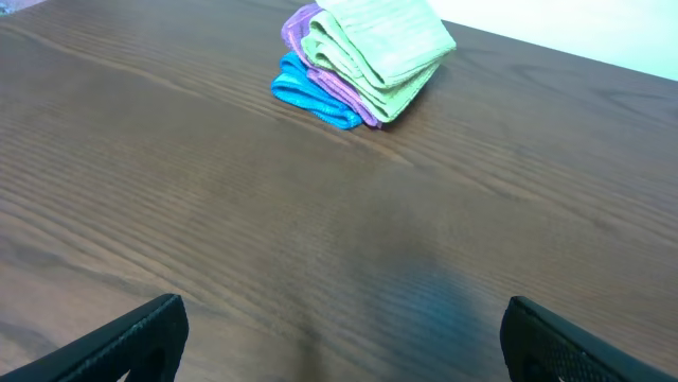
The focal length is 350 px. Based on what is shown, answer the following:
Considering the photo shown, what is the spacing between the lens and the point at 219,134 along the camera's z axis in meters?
0.312

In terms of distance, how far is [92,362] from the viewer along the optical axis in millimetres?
62

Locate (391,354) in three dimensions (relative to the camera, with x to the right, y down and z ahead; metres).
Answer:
(0.030, 0.097, 0.205)

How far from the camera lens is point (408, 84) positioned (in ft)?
1.037

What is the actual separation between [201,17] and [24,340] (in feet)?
1.347

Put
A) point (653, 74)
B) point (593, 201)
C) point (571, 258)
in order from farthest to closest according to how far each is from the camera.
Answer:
point (653, 74), point (593, 201), point (571, 258)

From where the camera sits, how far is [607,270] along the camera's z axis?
0.262 m

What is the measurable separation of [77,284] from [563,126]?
462 mm

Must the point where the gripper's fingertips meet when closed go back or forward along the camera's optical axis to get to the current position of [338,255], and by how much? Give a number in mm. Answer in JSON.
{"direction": "forward", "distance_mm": 149}

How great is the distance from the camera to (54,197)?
0.250m

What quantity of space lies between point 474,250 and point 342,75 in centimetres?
18.0

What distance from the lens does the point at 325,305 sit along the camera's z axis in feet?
0.723

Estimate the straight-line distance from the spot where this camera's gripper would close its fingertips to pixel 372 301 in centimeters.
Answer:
13.7

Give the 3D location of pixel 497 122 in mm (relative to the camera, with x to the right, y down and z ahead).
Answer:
(168, -75, 369)

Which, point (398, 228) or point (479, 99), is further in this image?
point (479, 99)

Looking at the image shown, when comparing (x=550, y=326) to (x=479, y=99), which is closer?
(x=550, y=326)

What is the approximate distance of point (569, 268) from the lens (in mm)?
259

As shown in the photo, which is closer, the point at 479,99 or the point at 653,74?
the point at 479,99

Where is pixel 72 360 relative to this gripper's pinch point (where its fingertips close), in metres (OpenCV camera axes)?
(-0.046, -0.004, -0.036)

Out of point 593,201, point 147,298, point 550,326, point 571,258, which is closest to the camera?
point 550,326

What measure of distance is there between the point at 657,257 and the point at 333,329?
0.270 meters

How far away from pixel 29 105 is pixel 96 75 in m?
0.065

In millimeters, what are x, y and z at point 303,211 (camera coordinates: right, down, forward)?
(-29, 15, 266)

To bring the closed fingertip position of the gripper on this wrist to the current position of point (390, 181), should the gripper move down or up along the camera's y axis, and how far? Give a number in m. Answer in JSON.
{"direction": "up", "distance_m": 0.043}

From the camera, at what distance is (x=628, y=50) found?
1.600ft

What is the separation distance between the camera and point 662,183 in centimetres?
33.6
